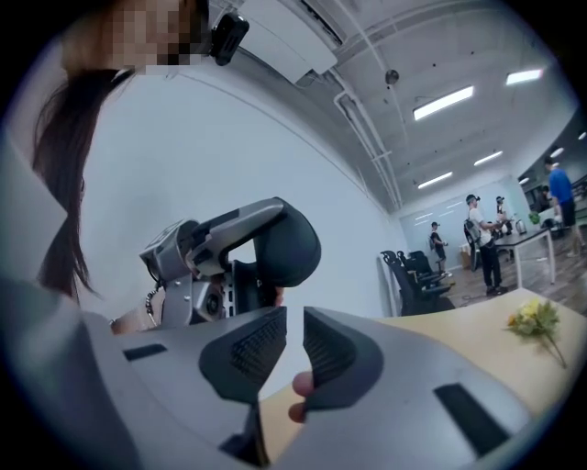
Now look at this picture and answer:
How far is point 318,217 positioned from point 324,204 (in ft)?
0.512

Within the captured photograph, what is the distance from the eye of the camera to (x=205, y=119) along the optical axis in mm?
435

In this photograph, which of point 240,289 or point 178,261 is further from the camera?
point 240,289

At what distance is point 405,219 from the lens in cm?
429.1

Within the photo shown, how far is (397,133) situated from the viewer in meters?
2.270

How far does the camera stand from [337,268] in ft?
2.591

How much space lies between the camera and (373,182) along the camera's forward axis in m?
3.280

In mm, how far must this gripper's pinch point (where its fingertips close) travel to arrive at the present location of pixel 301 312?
475

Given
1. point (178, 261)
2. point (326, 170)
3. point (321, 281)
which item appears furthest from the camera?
point (326, 170)

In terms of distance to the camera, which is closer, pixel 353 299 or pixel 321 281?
pixel 321 281

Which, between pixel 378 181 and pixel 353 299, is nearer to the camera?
pixel 353 299

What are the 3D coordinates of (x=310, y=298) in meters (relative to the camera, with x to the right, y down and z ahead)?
(0.069, 0.266, 0.568)

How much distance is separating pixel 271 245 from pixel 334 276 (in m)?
0.702

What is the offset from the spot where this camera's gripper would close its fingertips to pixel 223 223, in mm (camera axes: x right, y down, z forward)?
(-58, -65, 12)

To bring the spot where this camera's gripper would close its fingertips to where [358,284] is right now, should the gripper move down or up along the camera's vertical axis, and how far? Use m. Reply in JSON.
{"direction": "down", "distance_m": 0.291}

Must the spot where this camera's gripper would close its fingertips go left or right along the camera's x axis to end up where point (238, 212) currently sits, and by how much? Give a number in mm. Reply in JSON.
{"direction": "left", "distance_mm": 47}

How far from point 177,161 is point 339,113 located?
250.8 cm

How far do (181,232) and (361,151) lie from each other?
3449 mm

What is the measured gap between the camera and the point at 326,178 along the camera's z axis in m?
1.088

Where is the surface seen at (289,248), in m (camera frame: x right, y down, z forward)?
(-0.004, 0.010, 0.121)

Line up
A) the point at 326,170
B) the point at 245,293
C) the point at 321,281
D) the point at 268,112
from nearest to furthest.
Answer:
the point at 245,293, the point at 321,281, the point at 268,112, the point at 326,170

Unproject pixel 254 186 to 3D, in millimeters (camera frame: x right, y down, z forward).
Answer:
(-162, -204, 536)

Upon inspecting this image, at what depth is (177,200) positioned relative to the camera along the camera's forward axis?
0.320m

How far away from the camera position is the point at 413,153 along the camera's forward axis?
2.797 metres

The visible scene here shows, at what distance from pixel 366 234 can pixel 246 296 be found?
1.555 metres

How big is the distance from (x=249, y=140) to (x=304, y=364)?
1016mm

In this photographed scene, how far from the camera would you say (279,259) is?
0.118 meters
